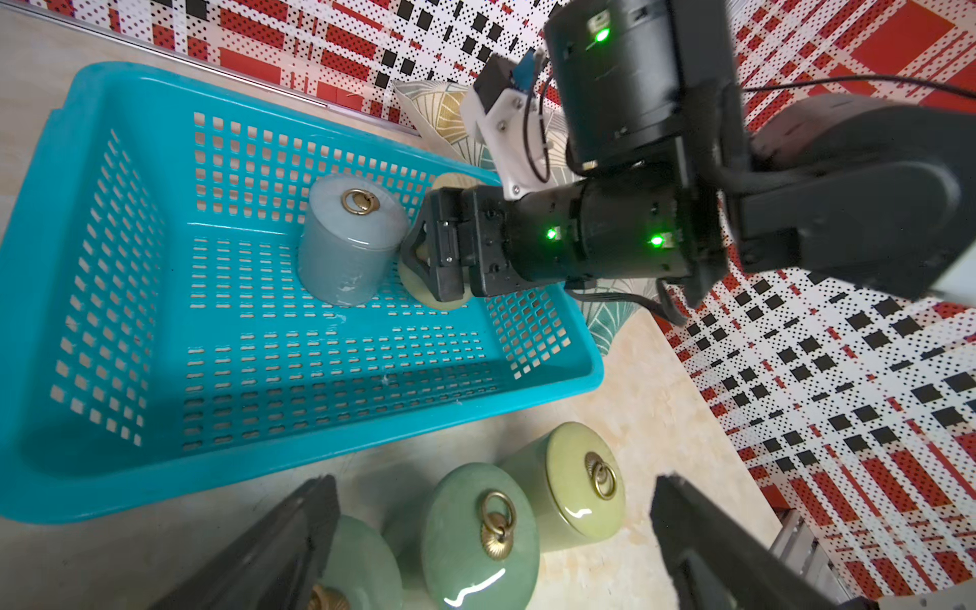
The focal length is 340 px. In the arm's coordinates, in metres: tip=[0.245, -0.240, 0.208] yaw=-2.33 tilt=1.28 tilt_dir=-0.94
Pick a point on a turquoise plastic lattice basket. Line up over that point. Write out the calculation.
Turquoise plastic lattice basket: pixel (264, 465)
Where the gripper would land: (369, 560)
Offset right in the image ≈ -0.058 m
Offset up in the image ≈ 0.025 m
Image right, in the arm's axes = (cos(yaw), sin(yaw)) = (cos(-2.33), sin(-2.33)) = (-0.688, -0.725)
Image up, in the arm's axes = (-sin(yaw), cos(yaw)) = (0.725, -0.688)
Move = offset right * image right + offset up * image up = -0.058 * (-0.688, -0.725) + 0.025 * (0.725, -0.688) = (0.058, 0.025) m
New position = tip + move = (0.245, -0.240) + (0.058, 0.025) = (0.303, -0.215) m
Distance to move = sqrt(0.058^2 + 0.025^2) = 0.063 m
Lined up to begin with (within 0.02 m)? 0.063 >= 0.02, so no
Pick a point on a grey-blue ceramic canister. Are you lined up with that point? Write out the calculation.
Grey-blue ceramic canister: pixel (343, 248)
Where the gripper would land: (369, 560)
Offset right in the image ≈ -0.067 m
Offset up in the image ≈ 0.185 m
Image right, in the arm's axes = (cos(yaw), sin(yaw)) = (cos(-2.33), sin(-2.33)) = (-0.688, -0.725)
Image up, in the arm's axes = (-sin(yaw), cos(yaw)) = (0.725, -0.688)
Move = offset right * image right + offset up * image up = -0.067 * (-0.688, -0.725) + 0.185 * (0.725, -0.688) = (0.180, -0.079) m
New position = tip + move = (0.245, -0.240) + (0.180, -0.079) = (0.425, -0.319) m
Distance to move = sqrt(0.180^2 + (-0.079)^2) = 0.197 m
Lined up (within 0.02 m)? 0.197 >= 0.02, so no
